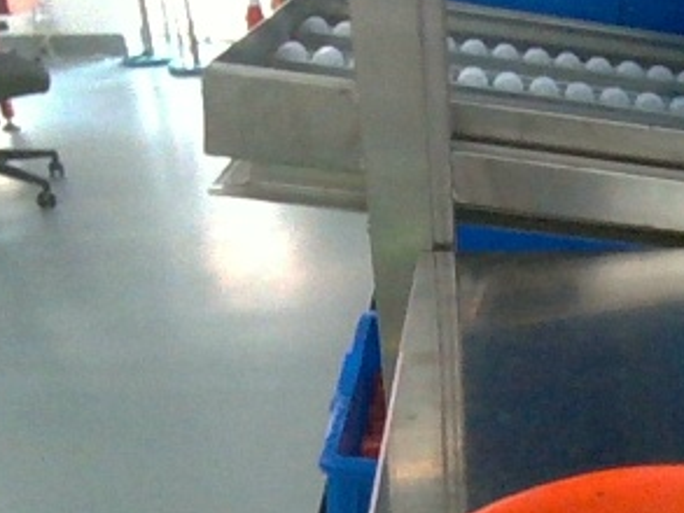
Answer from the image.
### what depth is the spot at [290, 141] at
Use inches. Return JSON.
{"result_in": 30.3}

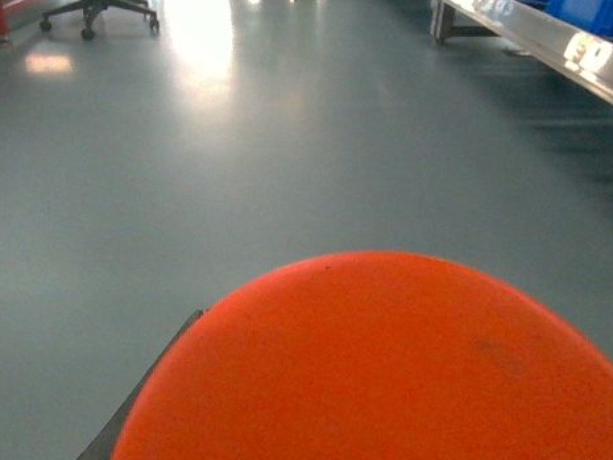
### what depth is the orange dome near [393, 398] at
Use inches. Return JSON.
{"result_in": 2.9}

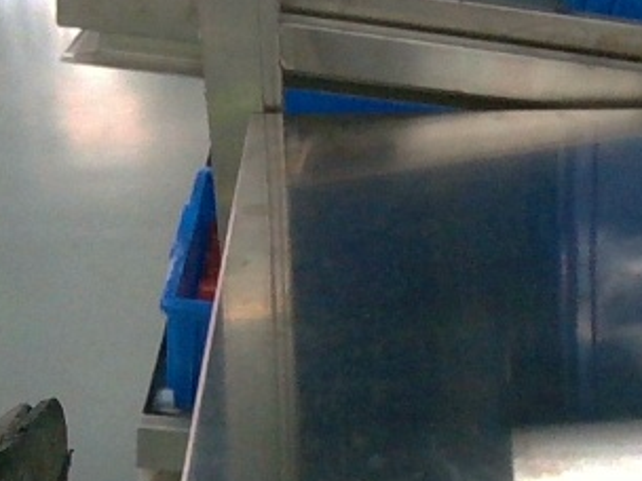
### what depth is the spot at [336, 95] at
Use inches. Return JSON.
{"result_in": 30.1}

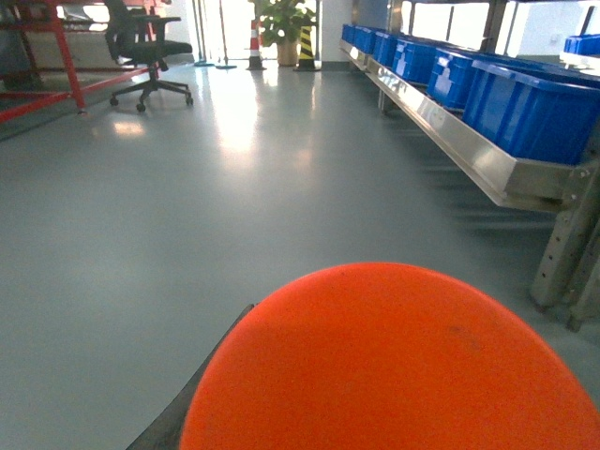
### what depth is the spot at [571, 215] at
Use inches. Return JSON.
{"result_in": 31.4}

